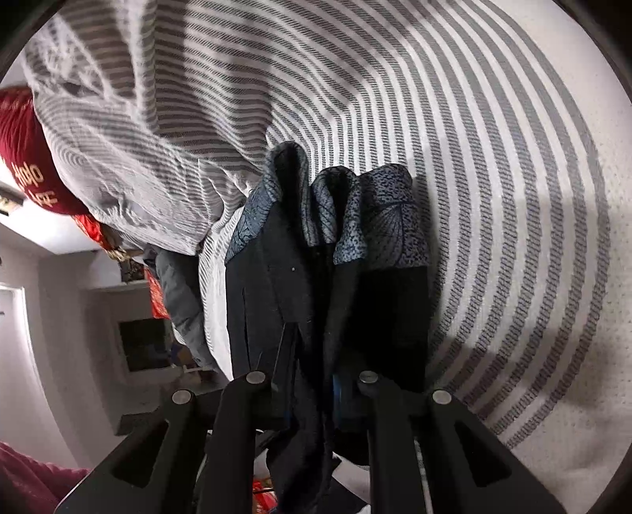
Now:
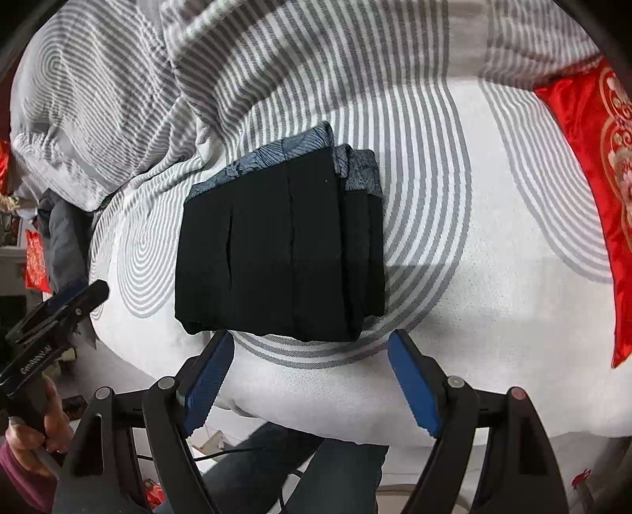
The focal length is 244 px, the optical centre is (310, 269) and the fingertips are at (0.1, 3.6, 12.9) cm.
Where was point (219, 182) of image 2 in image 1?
[234, 251]
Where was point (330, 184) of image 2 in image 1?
[298, 272]
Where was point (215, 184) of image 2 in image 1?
[232, 253]
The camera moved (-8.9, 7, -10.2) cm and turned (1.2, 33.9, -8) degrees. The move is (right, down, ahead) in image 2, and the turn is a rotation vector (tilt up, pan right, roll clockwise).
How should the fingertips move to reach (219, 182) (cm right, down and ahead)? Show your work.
Match in image 1: (234, 251)
Lens distortion: small
With the camera's turn undone = (234, 251) rotated by (-1.2, -33.9, 8) degrees = (14, 219)
Parallax in x = 14 − 219 = -205 px
Pixels from centre = 14 − 310 = -296 px
Depth = (focal length × move right − pixels from centre × move ahead) ÷ parallax = (244 × (-8.9) − (-296) × (-10.2)) ÷ (-205) = (-2171.6 − 3019.2) ÷ (-205) = -5190.8 ÷ (-205) = 25.3 cm
Right of the camera ≈ -10.4 cm
Down from the camera ≈ -10.0 cm
Offset = (right, down, depth) − fingertips = (-10.4, -10.0, 25.3) − (0.1, 3.6, 12.9) = (-10.5, -13.6, 12.4) cm
Between the fingers? no
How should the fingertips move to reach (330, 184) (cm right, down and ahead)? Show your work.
Match in image 1: (298, 272)
Lens distortion: small
With the camera's turn undone = (298, 272) rotated by (-1.2, -33.9, 8) degrees = (128, 264)
Parallax in x = 128 − 330 = -202 px
Pixels from centre = 128 − 310 = -182 px
Depth = (focal length × move right − pixels from centre × move ahead) ÷ parallax = (244 × (-8.9) − (-182) × (-10.2)) ÷ (-202) = (-2171.6 − 1856.4) ÷ (-202) = -4028 ÷ (-202) = 19.9 cm
Right of the camera ≈ 1.7 cm
Down from the camera ≈ -7.3 cm
Offset = (right, down, depth) − fingertips = (1.7, -7.3, 19.9) − (0.1, 3.6, 12.9) = (1.6, -10.9, 7.0) cm
Between the fingers? no
